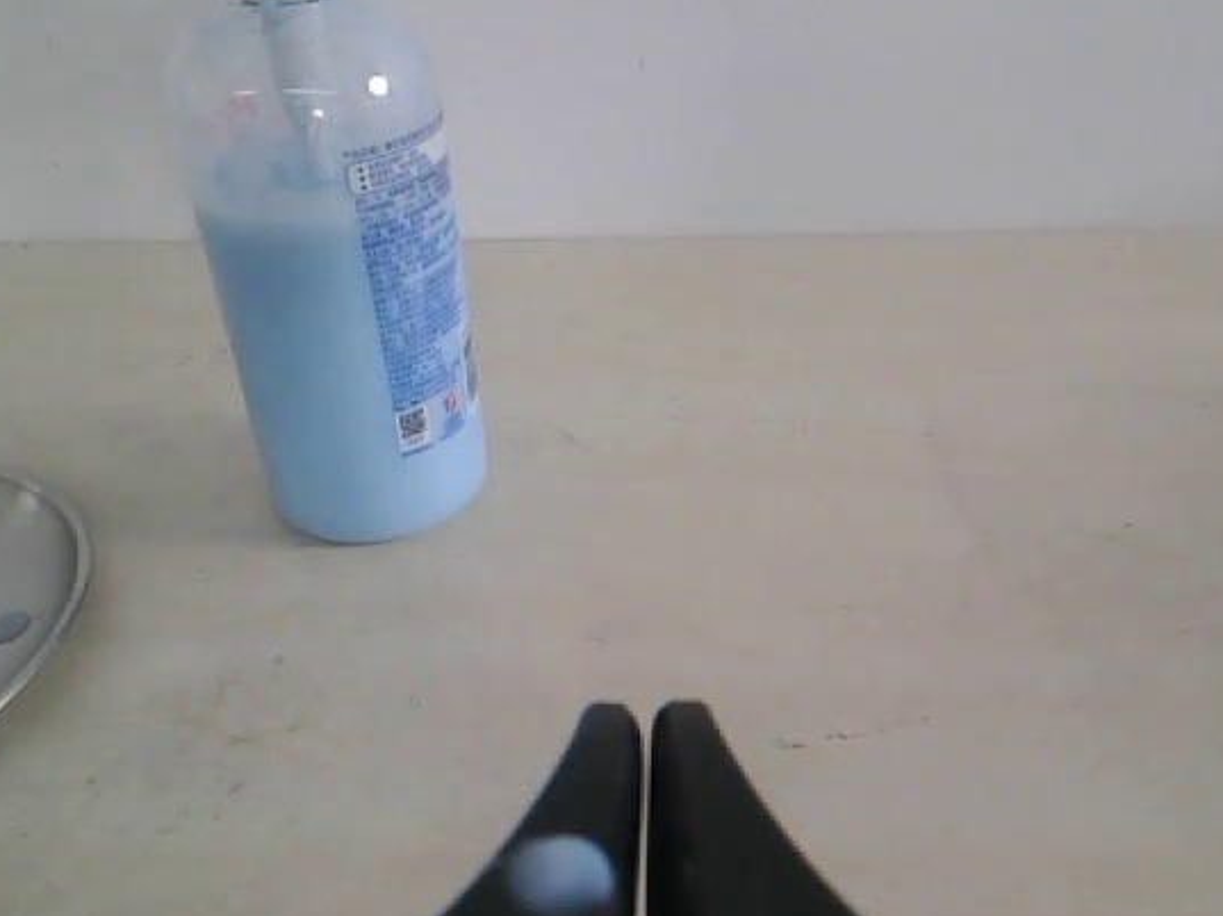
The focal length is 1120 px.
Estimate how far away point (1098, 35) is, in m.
0.58
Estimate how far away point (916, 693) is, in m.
0.36
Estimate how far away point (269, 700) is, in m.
0.36
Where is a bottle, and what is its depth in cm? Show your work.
Pixel: (304, 94)
Edges: (214, 282), (459, 227)
Size in pixels = √((459 − 214)² + (282 − 227)²) = 251 px
Actual size ≈ 8.2 cm
Depth = focal length × actual size / size in pixels = 1120 × 8.2 / 251 = 36.6 cm
